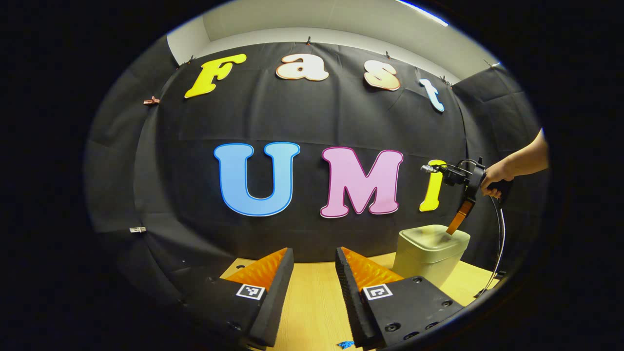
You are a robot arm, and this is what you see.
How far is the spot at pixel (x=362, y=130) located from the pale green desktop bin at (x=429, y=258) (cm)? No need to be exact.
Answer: 54 cm
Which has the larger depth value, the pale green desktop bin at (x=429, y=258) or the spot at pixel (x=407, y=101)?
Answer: the spot at pixel (x=407, y=101)
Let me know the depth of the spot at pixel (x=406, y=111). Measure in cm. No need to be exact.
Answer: 59 cm
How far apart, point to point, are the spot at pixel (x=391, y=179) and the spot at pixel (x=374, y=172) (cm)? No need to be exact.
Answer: 9 cm
